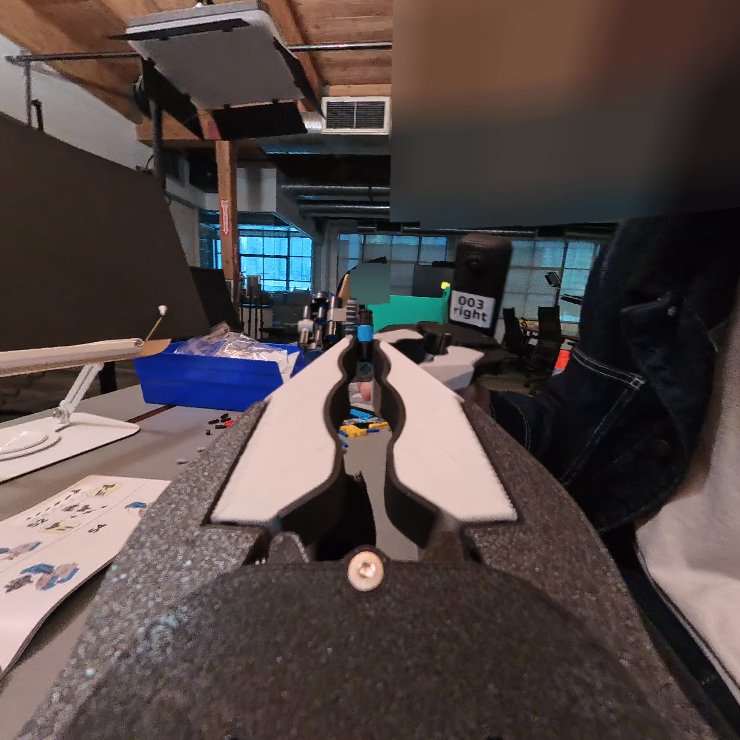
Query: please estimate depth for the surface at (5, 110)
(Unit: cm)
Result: 277.8
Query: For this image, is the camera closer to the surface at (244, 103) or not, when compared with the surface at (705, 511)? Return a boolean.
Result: false
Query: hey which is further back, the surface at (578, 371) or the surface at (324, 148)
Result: surface at (324, 148)
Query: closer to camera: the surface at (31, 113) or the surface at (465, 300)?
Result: surface at (465, 300)
